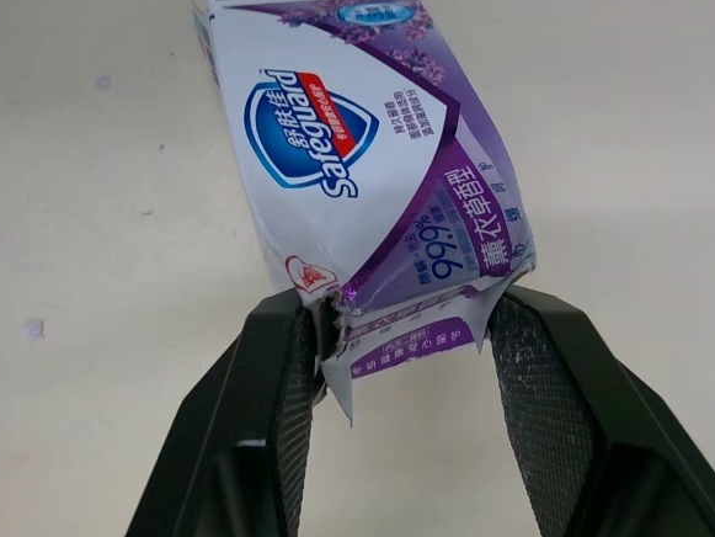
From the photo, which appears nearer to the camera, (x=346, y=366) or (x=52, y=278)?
(x=346, y=366)

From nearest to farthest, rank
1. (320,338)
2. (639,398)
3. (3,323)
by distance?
1. (639,398)
2. (320,338)
3. (3,323)

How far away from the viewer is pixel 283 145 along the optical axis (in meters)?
0.103

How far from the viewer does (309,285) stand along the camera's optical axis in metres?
0.087

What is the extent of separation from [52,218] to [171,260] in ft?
0.131

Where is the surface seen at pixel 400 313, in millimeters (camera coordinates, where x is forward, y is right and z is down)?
(90, 8, 8)

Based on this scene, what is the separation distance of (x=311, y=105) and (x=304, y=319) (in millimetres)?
55

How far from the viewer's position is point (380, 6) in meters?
0.138

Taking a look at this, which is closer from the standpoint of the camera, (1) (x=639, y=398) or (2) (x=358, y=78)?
(1) (x=639, y=398)

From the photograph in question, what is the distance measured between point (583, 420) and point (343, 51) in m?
0.102

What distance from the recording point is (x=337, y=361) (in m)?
0.093

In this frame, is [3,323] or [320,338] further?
[3,323]

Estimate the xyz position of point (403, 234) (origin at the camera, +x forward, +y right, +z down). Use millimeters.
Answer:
(90, 9, -6)

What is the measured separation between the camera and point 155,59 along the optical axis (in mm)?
155

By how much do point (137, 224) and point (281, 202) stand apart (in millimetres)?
82

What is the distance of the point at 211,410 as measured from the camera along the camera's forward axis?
0.212ft

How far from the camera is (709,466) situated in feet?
0.198

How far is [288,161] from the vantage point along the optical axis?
10.1 cm

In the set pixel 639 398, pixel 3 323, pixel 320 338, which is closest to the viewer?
pixel 639 398

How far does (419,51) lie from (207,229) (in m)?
0.086

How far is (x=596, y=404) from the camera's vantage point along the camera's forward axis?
6.3 cm

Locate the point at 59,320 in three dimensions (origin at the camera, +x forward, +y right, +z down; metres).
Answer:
(0.152, -0.095, 0.017)

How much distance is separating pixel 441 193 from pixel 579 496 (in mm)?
56
